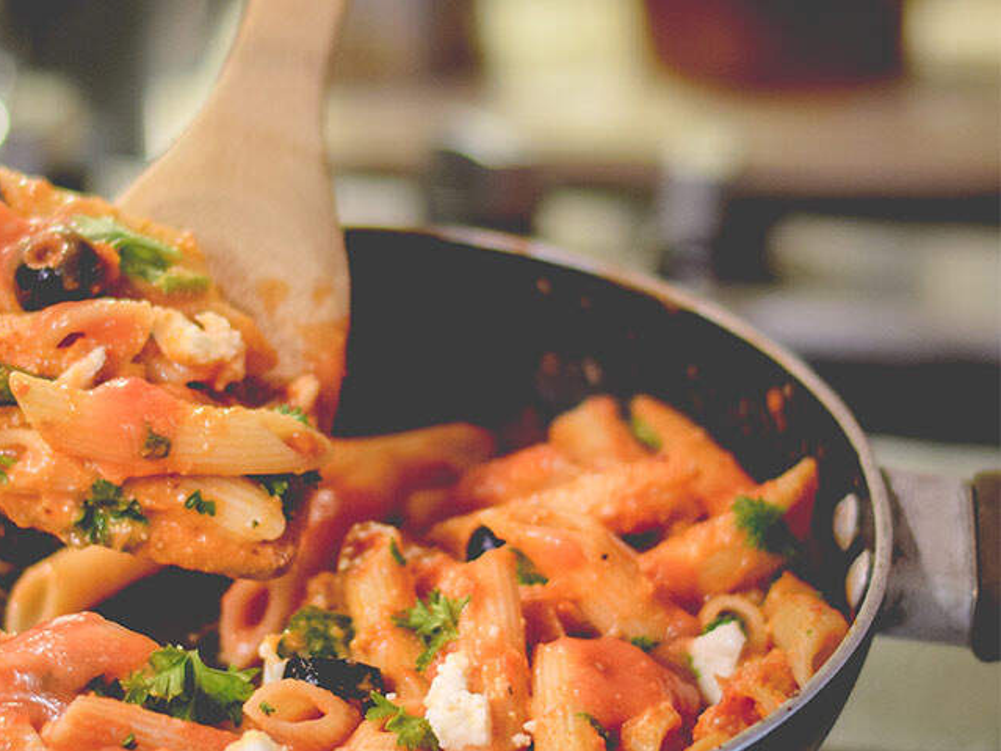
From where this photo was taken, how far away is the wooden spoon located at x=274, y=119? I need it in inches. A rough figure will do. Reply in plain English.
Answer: The wooden spoon located at x=274, y=119 appears at a camera distance of 22 inches.
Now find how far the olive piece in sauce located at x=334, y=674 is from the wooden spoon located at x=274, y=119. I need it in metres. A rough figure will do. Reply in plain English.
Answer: The olive piece in sauce located at x=334, y=674 lies at a distance from the wooden spoon located at x=274, y=119 of about 0.14 metres.
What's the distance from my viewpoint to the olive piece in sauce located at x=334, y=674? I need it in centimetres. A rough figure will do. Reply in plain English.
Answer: The olive piece in sauce located at x=334, y=674 sits 48 centimetres from the camera.
